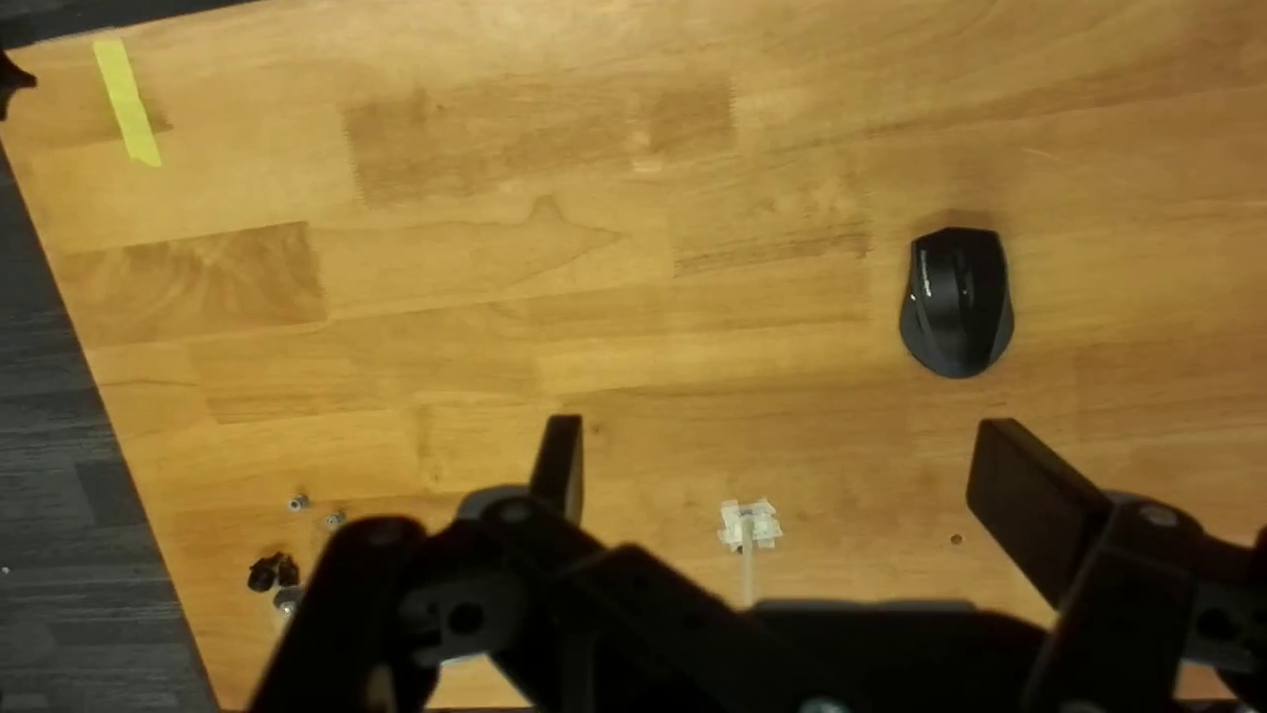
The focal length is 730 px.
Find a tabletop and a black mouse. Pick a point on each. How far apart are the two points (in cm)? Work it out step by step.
Tabletop: pixel (446, 356), depth ≈ 56.6 cm
Black mouse: pixel (956, 308), depth ≈ 46.3 cm
Offset across the image ≈ 35.3 cm
Depth offset = 56.6 − 46.3 = 10.3 cm
Total distance = √(offset across the image² + depth offset²) = √(35.3² + 10.3²) = 36.8 cm
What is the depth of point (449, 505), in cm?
61.1
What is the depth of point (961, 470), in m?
0.54
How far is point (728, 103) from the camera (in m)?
0.48
